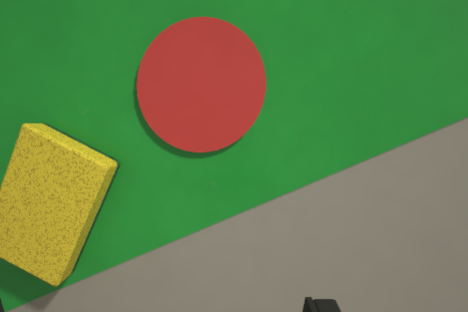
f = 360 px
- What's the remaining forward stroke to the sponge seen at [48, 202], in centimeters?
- 14.2cm
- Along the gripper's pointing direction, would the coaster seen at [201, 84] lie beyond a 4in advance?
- yes
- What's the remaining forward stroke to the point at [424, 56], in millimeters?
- 161mm
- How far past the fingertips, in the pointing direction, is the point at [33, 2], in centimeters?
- 20.8cm
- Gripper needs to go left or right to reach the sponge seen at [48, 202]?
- left
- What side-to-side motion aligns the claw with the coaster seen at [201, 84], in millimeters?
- right: 19mm
